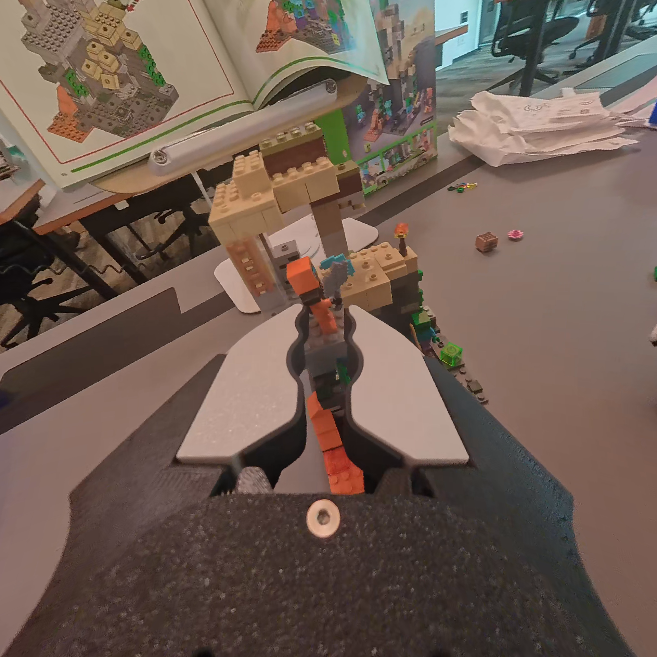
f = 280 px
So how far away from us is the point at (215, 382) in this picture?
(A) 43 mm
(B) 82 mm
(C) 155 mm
(B)
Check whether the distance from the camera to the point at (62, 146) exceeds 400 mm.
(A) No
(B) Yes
(A)
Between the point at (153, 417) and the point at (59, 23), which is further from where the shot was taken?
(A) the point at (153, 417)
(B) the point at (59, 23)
(B)
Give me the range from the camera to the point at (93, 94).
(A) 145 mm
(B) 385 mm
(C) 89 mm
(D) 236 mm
(D)
